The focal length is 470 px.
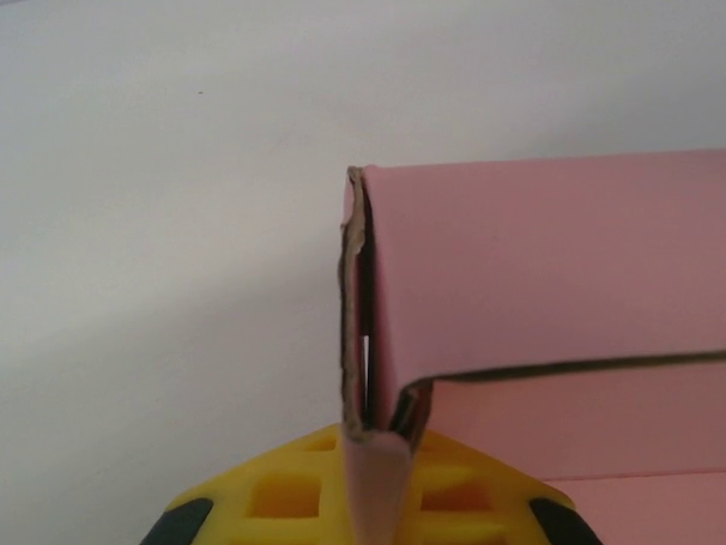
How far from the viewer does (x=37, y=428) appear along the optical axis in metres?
0.14

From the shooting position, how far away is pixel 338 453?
0.254ft

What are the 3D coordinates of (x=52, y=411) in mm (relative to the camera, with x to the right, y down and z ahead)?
(-98, 44, 144)

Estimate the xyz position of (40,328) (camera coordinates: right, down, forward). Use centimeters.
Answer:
(-11.6, 2.0, 16.5)

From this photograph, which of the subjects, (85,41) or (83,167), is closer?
(83,167)

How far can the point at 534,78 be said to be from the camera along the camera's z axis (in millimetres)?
271

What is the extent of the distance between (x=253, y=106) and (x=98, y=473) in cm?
19.6

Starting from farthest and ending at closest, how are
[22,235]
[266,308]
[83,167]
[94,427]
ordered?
[83,167], [22,235], [266,308], [94,427]

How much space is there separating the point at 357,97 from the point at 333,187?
77 millimetres

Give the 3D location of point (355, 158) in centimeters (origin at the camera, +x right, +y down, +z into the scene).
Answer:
(-0.4, -5.4, 22.5)

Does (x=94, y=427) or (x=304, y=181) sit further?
(x=304, y=181)

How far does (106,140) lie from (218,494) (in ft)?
0.76

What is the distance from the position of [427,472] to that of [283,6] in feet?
1.19

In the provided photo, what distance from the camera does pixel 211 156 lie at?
22.9 centimetres

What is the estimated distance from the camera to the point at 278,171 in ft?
0.72

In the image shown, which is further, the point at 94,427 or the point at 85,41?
the point at 85,41

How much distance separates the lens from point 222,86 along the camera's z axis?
0.891 feet

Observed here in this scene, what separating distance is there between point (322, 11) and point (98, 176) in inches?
8.26

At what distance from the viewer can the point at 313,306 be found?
17.0 centimetres

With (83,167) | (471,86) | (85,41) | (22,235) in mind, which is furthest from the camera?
(85,41)

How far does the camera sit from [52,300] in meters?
0.17

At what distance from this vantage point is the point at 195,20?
332mm
